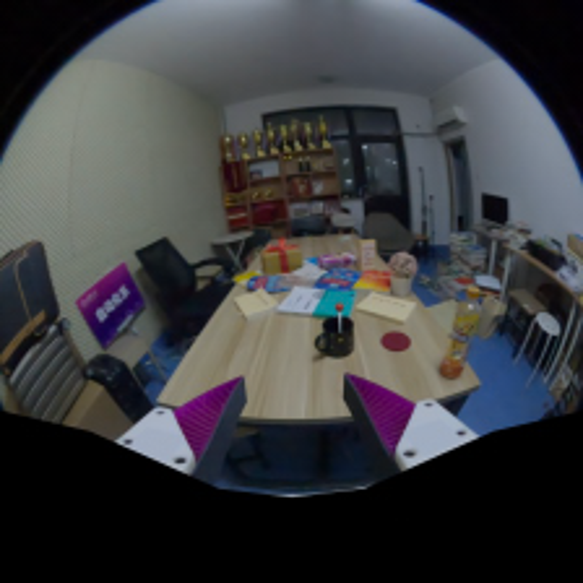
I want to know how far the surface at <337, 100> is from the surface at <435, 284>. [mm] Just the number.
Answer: 3262
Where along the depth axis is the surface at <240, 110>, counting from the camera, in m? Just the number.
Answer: 2.895
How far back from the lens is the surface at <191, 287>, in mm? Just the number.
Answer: 1831
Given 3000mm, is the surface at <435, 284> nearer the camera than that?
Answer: yes
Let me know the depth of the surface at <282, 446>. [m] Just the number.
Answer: 0.991
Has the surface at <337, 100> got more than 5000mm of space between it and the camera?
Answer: no
